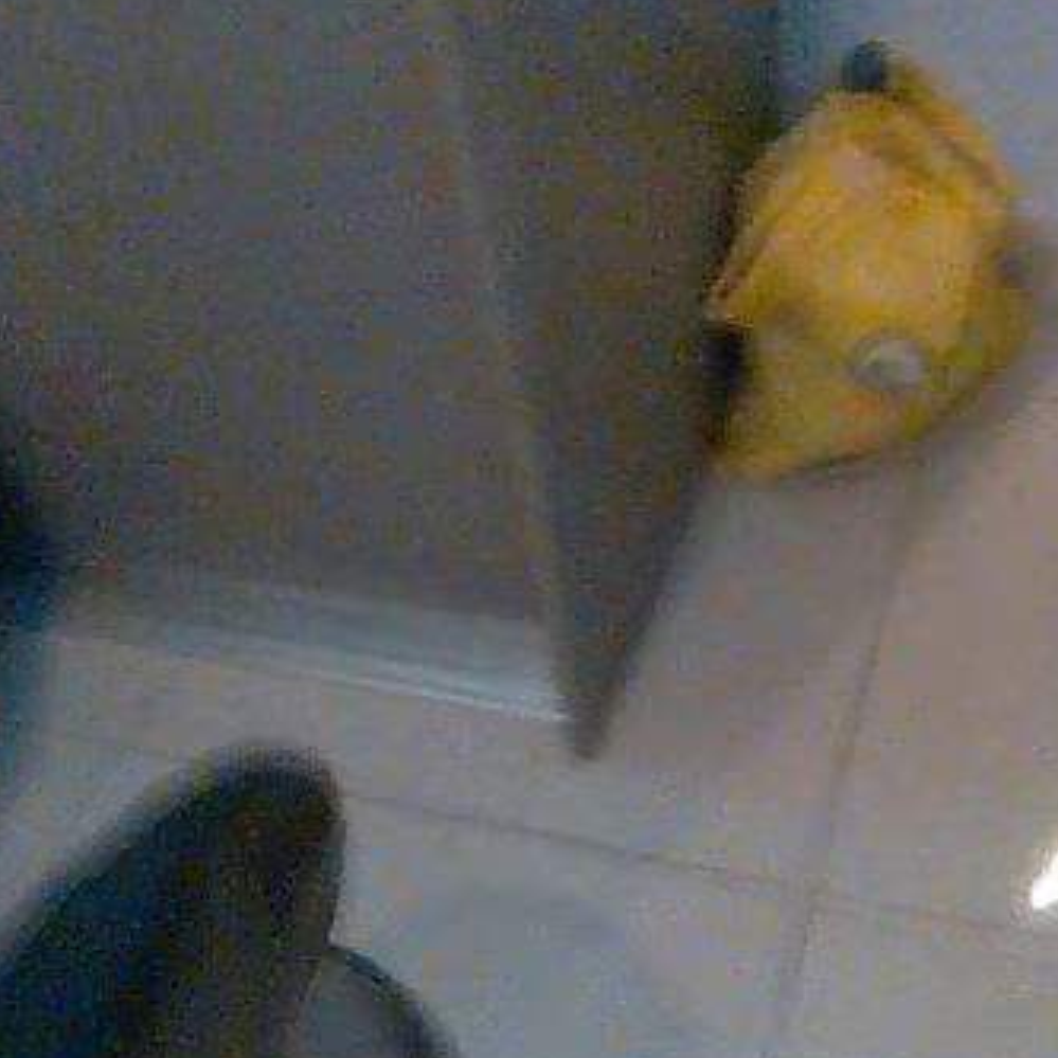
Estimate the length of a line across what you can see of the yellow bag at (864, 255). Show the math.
Actual span ≈ 31.4 cm
Endpoints: (849, 60), (881, 453)
Apparent span = √((881 - 849)² + (453 - 60)²) = 394 px
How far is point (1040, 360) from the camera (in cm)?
114.2
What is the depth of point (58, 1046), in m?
0.07
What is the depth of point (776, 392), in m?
1.00
